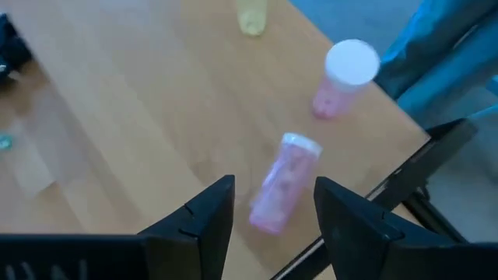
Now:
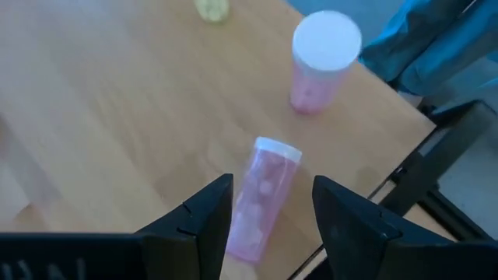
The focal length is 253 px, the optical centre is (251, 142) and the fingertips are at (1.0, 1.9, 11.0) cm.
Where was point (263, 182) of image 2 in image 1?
[287, 171]
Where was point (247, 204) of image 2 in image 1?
[272, 189]
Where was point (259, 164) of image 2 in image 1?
[286, 156]
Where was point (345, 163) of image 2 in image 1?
[353, 163]
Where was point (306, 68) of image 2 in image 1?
[336, 80]
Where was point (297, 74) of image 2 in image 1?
[325, 85]
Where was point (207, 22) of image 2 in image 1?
[246, 36]
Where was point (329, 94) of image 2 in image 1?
[347, 103]
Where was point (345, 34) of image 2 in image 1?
[366, 59]
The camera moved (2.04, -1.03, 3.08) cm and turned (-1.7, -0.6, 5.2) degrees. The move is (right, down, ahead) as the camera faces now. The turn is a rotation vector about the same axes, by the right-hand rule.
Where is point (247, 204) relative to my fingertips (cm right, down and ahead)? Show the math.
In image 1: (272, 189)
Lens distortion: small
With the camera's turn undone = (272, 189) rotated by (1.7, 0.6, -5.2) degrees = (278, 179)
Parallax in x = 278 − 247 = 31 px
Pixels from centre = 278 − 251 = 27 px
Depth = (focal length × move right − pixels from centre × move ahead) / parallax = (253 × 2.04 − 27 × 3.08) / 31 = (516.12 − 83.16) / 31 = 432.96 / 31 = 14.0 cm
Right of the camera = (x − centre x) × depth / focal length = (247 − 251) × 14.0 / 253 = -0.2 cm
Down from the camera = (y − centre y) × depth / focal length = (204 − 142) × 14.0 / 253 = 3.4 cm
Offset = (right, down, depth) − fingertips = (-0.2, 3.4, 14.0) − (1.0, 1.9, 11.0) = (-1.2, 1.5, 3.0) cm
If I closed now, would that point be between the fingertips? no
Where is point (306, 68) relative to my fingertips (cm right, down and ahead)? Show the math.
In image 1: (336, 80)
Lens distortion: small
With the camera's turn undone = (336, 80) rotated by (1.7, 0.6, -5.2) degrees = (333, 64)
Parallax in x = 333 − 306 = 27 px
Pixels from centre = 333 − 251 = 82 px
Depth = (focal length × move right − pixels from centre × move ahead) / parallax = (253 × 2.04 − 82 × 3.08) / 27 = (516.12 − 252.56) / 27 = 263.56 / 27 = 9.8 cm
Right of the camera = (x − centre x) × depth / focal length = (306 − 251) × 9.8 / 253 = 2.1 cm
Down from the camera = (y − centre y) × depth / focal length = (68 − 142) × 9.8 / 253 = -2.9 cm
Offset = (right, down, depth) − fingertips = (2.1, -2.9, 9.8) − (1.0, 1.9, 11.0) = (1.1, -4.8, -1.2) cm
If I closed now, would that point be between the fingertips? no
